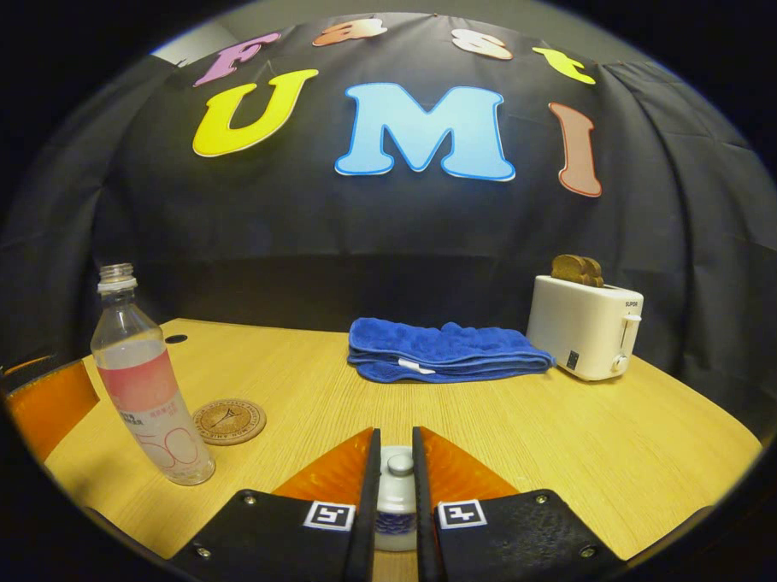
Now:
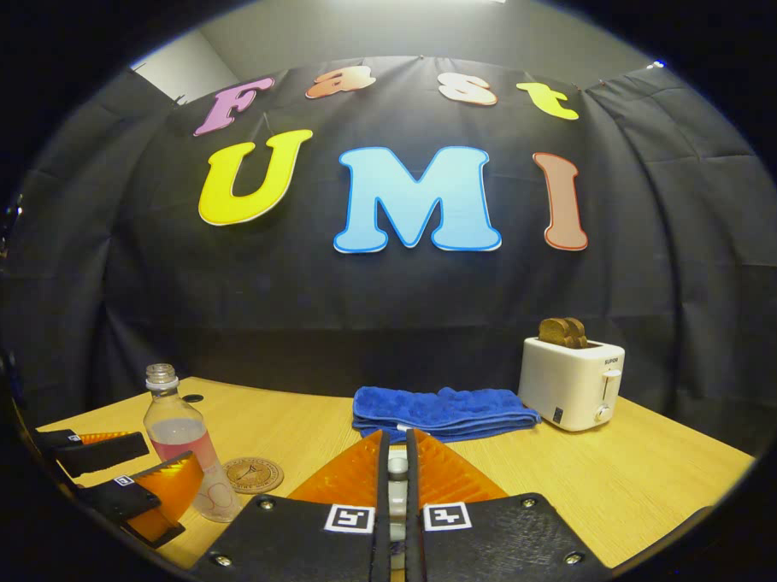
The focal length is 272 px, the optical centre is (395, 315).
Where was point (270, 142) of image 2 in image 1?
[273, 81]
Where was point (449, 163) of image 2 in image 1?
[461, 100]
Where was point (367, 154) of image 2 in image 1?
[376, 88]
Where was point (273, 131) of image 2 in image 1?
[276, 73]
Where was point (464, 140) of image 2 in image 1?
[478, 83]
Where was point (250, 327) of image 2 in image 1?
[241, 259]
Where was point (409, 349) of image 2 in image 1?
[413, 280]
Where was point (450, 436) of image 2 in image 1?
[457, 375]
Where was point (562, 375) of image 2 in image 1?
[578, 315]
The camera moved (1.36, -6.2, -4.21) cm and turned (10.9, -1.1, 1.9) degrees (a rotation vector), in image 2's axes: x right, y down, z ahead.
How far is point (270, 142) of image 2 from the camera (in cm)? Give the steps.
In image 1: (273, 81)
Lens distortion: too large to triangulate
Estimated depth: about 55.8 cm
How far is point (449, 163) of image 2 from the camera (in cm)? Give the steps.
In image 1: (461, 100)
Lens distortion: too large to triangulate
Estimated depth: about 57.5 cm
